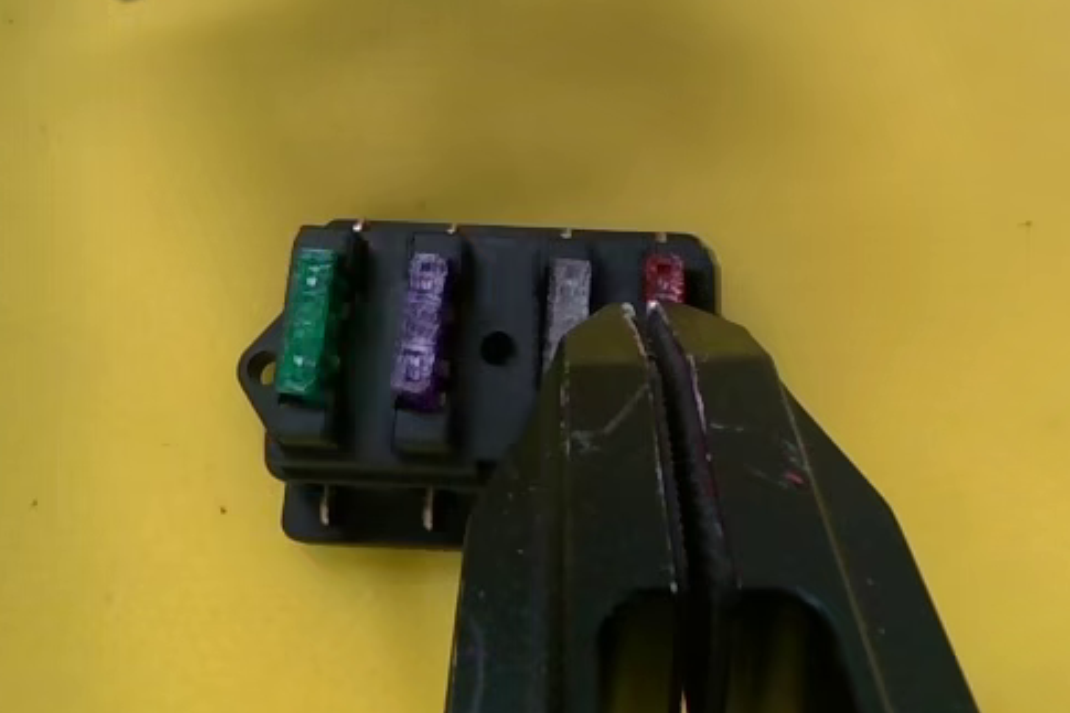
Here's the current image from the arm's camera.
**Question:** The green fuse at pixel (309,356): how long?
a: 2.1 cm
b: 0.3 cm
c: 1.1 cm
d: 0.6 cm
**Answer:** a: 2.1 cm

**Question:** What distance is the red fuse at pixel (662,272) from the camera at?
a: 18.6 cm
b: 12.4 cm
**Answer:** b: 12.4 cm

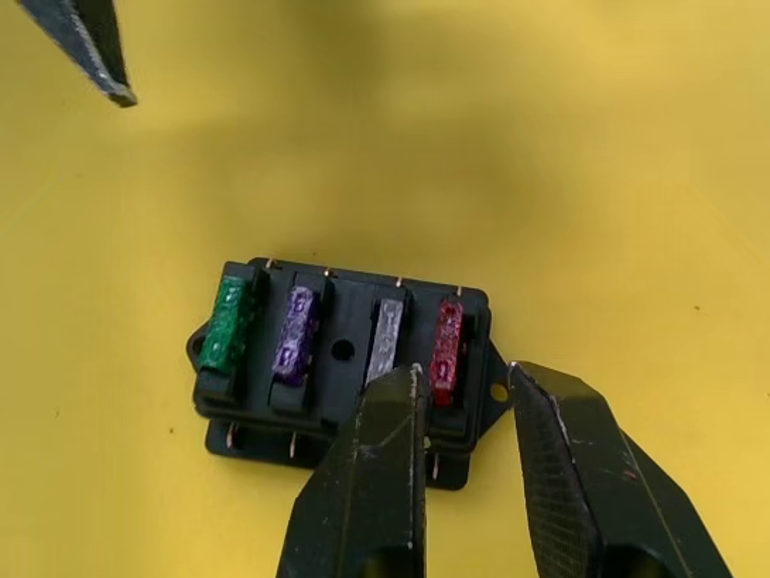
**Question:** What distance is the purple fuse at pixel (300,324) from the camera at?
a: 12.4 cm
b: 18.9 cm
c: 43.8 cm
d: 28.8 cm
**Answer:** a: 12.4 cm

